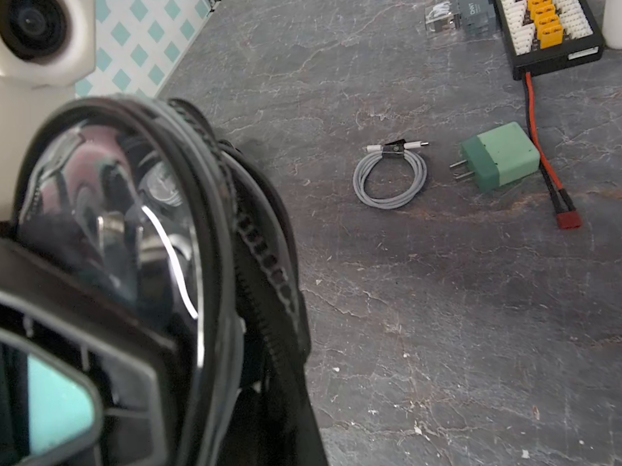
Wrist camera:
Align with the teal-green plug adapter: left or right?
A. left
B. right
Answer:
B
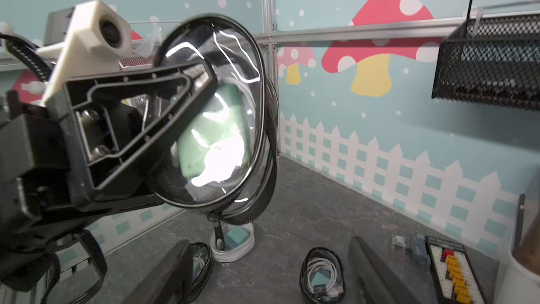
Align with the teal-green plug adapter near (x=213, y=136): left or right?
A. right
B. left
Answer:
B
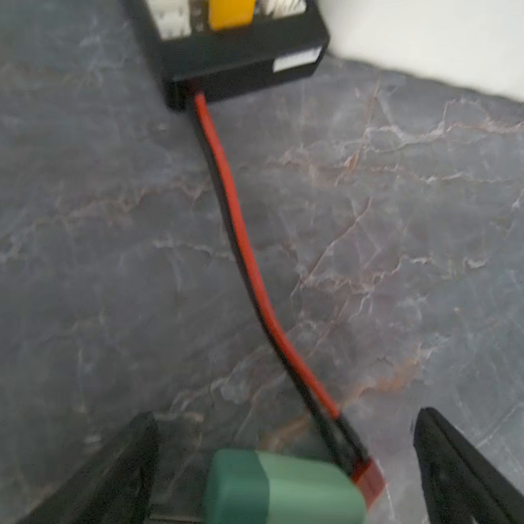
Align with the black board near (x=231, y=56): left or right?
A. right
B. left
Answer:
B
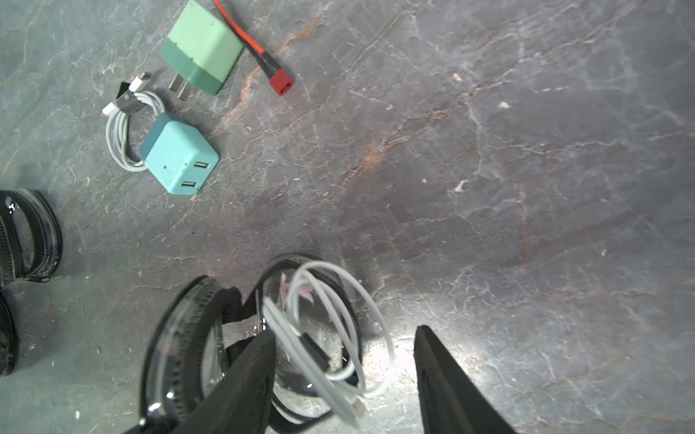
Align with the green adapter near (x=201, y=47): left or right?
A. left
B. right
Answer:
A
